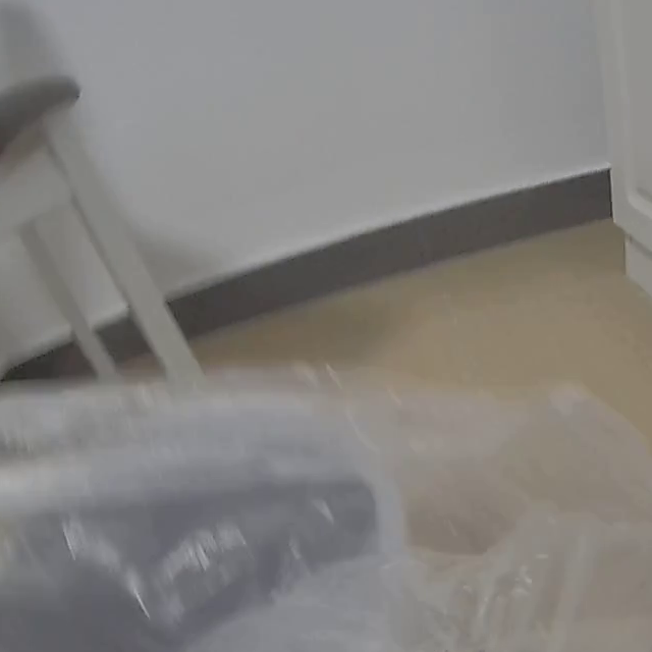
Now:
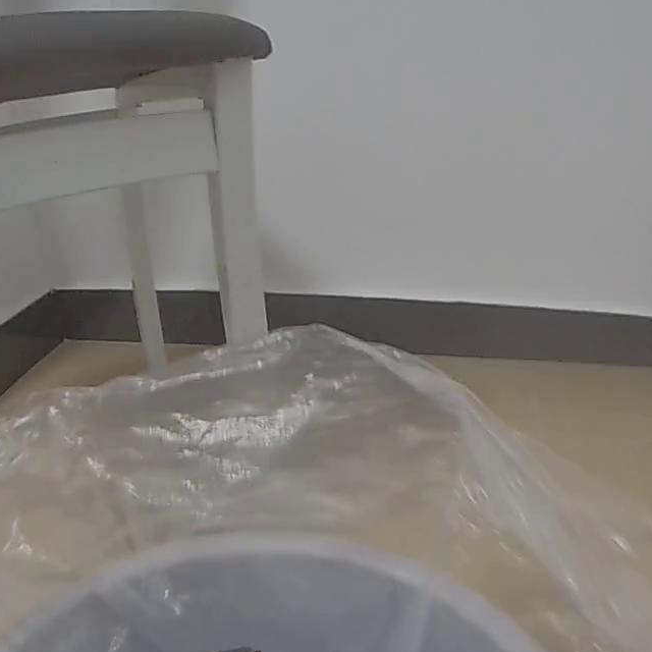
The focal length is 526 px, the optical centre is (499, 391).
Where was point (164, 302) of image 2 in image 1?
[104, 335]
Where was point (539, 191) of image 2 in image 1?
[381, 111]
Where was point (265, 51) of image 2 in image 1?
[74, 96]
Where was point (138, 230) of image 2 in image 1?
[55, 280]
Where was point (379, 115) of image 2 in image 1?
[217, 101]
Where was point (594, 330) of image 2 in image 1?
[481, 216]
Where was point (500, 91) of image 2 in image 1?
[312, 38]
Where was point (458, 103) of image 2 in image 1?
[280, 63]
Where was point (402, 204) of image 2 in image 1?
[268, 169]
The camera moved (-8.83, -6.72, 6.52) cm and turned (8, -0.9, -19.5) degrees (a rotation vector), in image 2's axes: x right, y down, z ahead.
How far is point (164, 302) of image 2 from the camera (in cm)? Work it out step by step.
In image 1: (104, 335)
Lens distortion: too large to triangulate
Estimated depth ≈ 73.4 cm
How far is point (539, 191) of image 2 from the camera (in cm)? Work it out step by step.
In image 1: (381, 111)
Lens distortion: too large to triangulate
Estimated depth ≈ 70.4 cm
